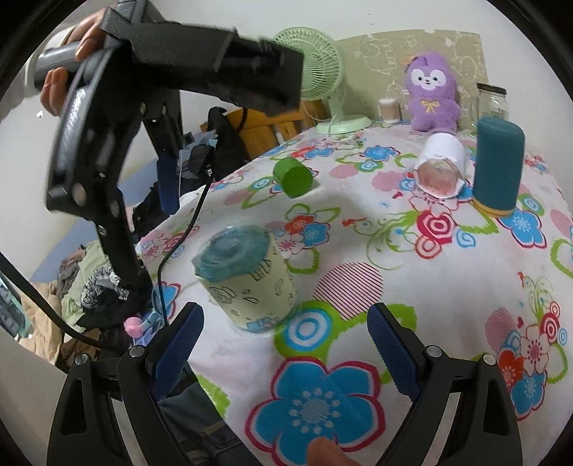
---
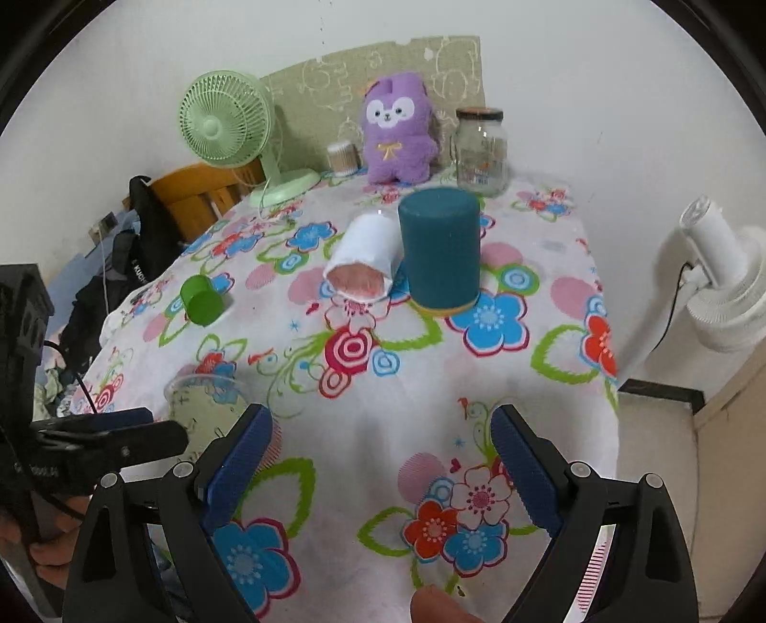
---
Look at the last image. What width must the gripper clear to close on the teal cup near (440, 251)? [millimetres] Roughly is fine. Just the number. 61
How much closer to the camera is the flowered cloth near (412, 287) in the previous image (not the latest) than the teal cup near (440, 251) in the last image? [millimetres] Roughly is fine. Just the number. 56
